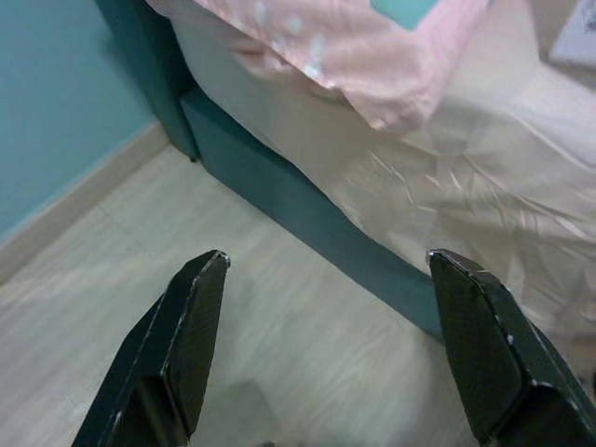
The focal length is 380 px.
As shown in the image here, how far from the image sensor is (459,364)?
90 millimetres

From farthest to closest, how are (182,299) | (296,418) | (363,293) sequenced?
(363,293)
(296,418)
(182,299)

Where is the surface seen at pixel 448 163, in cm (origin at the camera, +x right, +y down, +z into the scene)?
(12.2, -5.1, 32.2)

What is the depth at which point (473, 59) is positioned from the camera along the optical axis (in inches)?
11.55

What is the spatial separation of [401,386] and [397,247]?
0.953ft

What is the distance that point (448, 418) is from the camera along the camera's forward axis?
1.924 ft

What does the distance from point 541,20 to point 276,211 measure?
48.9 centimetres

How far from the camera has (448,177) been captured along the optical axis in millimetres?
329

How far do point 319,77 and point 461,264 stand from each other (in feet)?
0.693

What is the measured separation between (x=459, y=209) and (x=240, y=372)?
1.436ft

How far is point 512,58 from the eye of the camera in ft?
0.933

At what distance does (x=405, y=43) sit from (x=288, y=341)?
0.516 meters

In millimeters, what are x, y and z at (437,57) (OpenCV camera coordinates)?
(86, -107, 244)

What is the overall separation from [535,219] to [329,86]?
7.47 inches

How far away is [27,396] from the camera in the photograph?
1.950 feet

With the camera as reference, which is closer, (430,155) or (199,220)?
(430,155)

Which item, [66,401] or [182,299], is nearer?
[182,299]

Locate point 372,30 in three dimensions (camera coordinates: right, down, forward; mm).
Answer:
(45, -124, 245)

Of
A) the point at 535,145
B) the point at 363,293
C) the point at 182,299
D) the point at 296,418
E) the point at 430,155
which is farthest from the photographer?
the point at 363,293

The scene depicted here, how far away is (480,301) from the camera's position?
0.081m

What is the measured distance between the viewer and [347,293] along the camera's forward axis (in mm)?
685

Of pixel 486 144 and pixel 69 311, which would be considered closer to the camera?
pixel 486 144

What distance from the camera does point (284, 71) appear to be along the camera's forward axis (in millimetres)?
294
